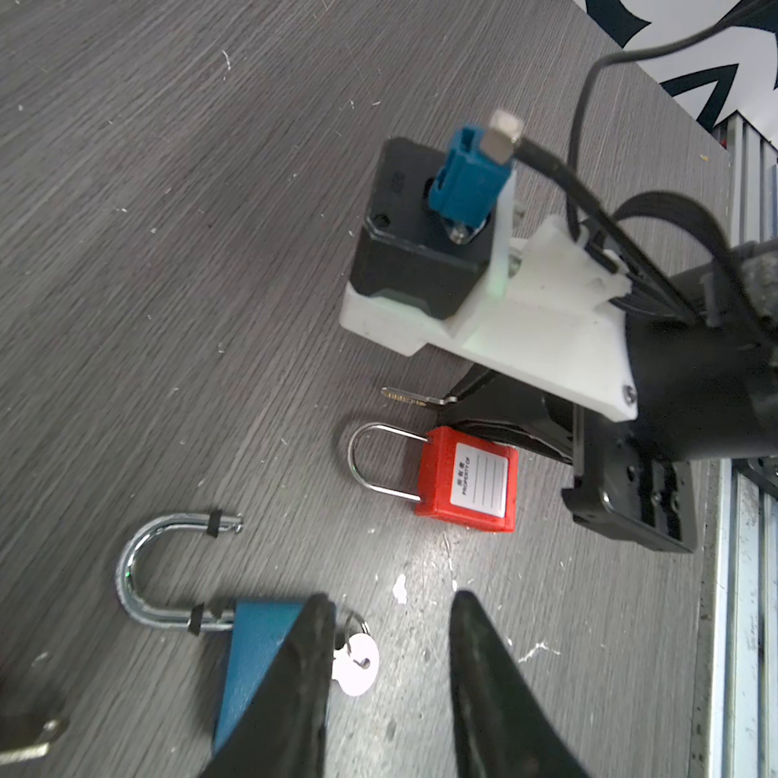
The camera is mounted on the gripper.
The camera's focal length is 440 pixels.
Where does the small red plastic padlock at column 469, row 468 lie, in metres, relative to the point between the gripper's closed fingertips? Use camera axes x forward, y left, z up.
Answer:
0.112, -0.039, 0.008
Using camera axes x forward, y left, z up, what displacement in metres would take the gripper's fingertips to the small key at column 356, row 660?
Answer:
0.080, 0.012, -0.057
